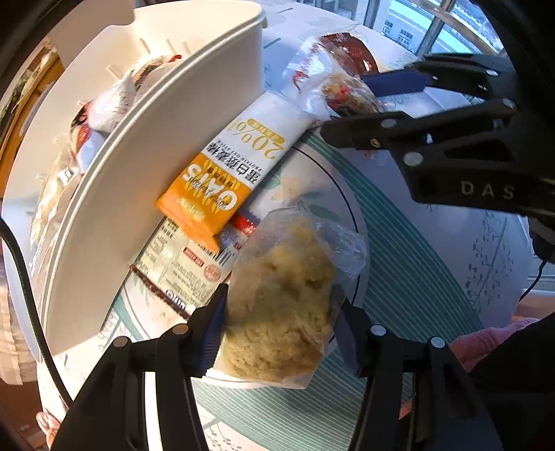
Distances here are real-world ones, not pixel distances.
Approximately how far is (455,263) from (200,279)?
18.0 cm

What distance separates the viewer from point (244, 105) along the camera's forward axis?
0.14m

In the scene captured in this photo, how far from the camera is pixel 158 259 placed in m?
0.13

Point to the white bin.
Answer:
(146, 180)

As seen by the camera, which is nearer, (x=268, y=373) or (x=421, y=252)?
(x=268, y=373)

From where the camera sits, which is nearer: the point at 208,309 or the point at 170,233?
the point at 208,309

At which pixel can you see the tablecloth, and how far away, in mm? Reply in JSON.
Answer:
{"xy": [409, 278], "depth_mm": 118}

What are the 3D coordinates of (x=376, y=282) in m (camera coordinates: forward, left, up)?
(0.120, -0.062, -0.030)

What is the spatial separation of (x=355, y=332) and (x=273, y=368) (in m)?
0.04

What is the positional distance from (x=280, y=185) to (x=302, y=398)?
0.15 meters

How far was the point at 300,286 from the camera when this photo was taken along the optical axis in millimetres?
92

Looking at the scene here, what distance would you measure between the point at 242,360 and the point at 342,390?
0.08 meters

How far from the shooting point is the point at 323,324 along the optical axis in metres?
0.09

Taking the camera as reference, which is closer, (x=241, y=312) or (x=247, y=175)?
(x=241, y=312)

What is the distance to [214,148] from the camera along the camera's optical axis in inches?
5.23

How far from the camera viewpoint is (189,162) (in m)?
0.13

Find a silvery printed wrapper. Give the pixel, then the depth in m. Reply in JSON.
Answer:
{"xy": [187, 257], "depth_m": 0.131}

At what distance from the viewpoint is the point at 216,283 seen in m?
0.13

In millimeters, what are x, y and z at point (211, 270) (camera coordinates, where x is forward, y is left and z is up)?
(130, 41, -22)

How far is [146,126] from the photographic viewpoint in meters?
0.09
